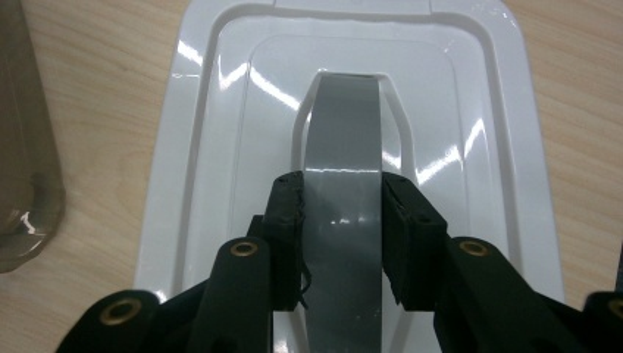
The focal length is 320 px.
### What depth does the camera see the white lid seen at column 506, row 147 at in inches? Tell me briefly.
Depth: 5.8 inches.

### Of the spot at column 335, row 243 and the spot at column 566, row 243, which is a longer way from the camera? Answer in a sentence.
It would be the spot at column 566, row 243.

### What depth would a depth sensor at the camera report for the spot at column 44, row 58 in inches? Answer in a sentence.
That's 6.2 inches.

